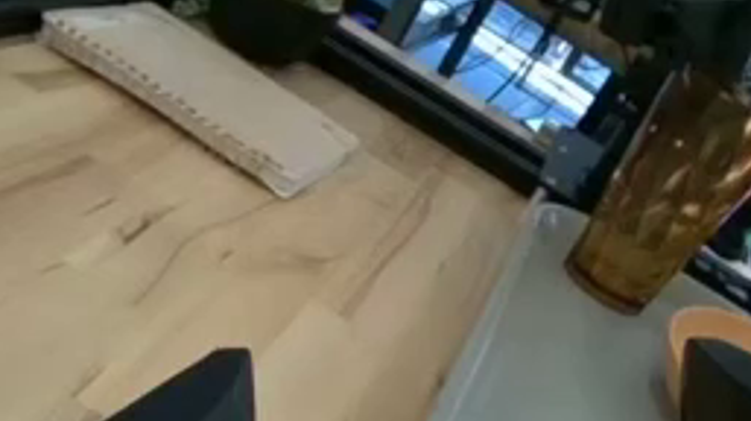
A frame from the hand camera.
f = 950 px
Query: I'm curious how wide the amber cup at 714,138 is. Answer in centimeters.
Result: around 7.3 cm
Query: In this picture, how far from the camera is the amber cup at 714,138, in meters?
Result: around 0.585 m
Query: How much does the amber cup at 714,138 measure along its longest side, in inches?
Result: around 6.5 in
